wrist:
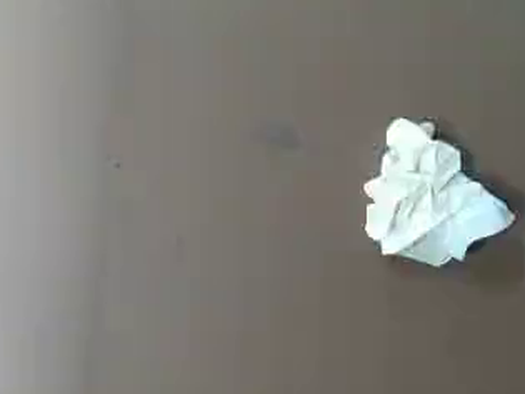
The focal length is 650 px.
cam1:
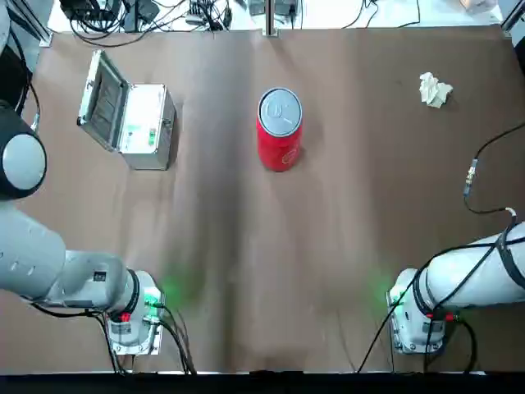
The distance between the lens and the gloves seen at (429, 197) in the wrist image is 608 mm.
